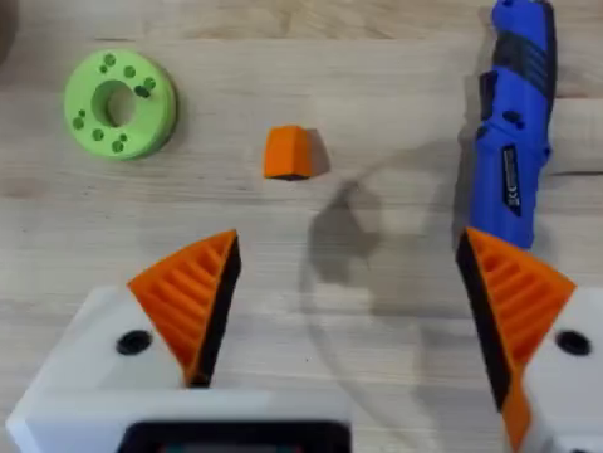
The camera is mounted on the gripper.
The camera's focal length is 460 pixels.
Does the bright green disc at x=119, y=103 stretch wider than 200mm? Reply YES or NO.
NO

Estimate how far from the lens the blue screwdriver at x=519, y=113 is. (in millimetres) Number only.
326

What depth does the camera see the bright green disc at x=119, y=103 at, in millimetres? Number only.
385

